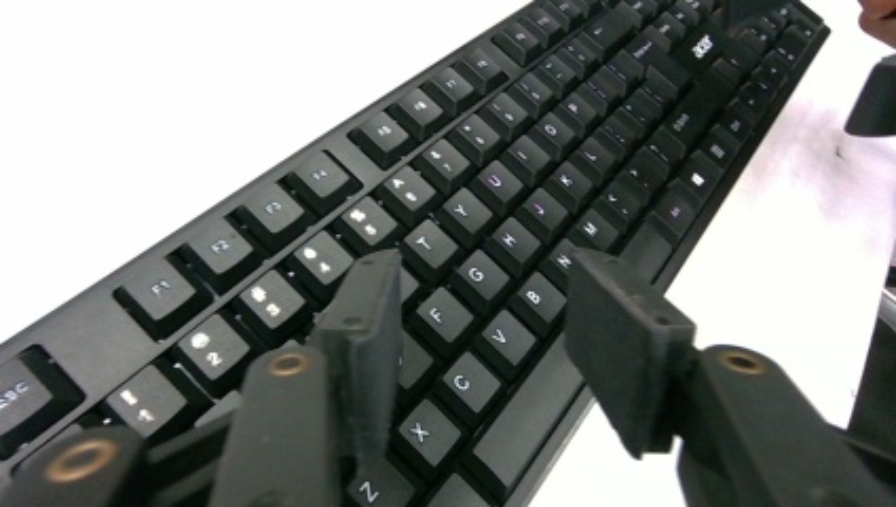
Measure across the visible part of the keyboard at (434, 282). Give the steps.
True size ~ 12.9 cm
Edges: (336, 129), (550, 461)
Size in the image = sqrt((550 - 336)**2 + (461 - 129)**2) = 395 px
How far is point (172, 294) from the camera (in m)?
0.123
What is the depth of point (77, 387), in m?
0.112
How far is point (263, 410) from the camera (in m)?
0.060
